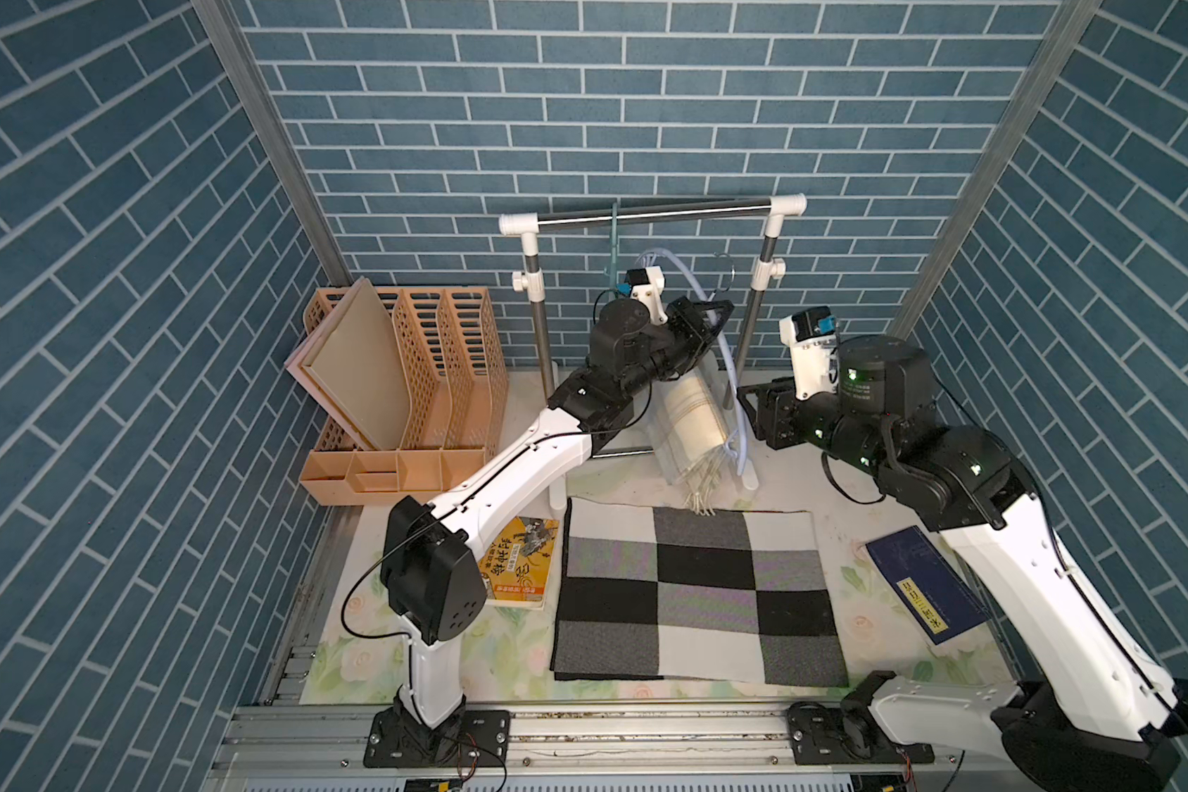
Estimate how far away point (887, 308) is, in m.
1.14
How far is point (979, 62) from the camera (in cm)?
78.5
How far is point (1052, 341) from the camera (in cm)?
77.8
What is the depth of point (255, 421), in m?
0.81
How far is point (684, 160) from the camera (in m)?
0.89
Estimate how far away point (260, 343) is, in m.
0.83
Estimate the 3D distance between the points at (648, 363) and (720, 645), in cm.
50.0
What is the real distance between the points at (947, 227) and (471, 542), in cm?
103.5
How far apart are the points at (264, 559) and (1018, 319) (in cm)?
129.4
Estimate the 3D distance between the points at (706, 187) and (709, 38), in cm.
22.5
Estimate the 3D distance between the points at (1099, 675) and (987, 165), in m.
0.84
